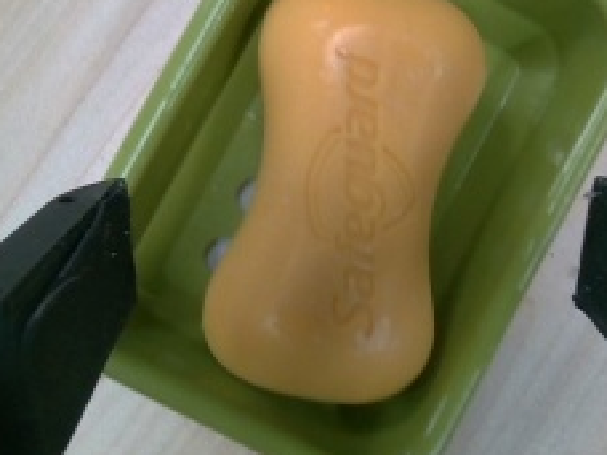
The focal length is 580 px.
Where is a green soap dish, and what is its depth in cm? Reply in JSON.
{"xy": [589, 54], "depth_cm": 13.7}
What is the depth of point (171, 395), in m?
0.121
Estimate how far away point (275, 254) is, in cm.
12.1
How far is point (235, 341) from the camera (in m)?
0.122
